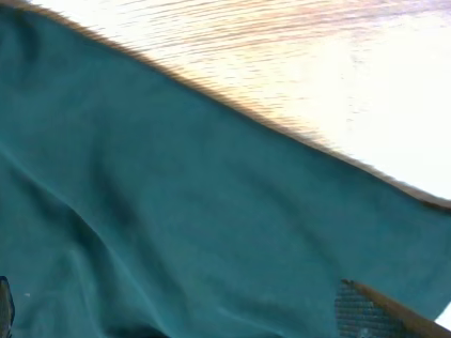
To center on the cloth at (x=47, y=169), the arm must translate left.
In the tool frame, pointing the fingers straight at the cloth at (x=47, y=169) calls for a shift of 8.9 cm left and 2.5 cm down.
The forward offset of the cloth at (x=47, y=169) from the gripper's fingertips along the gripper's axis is 13.6 cm.
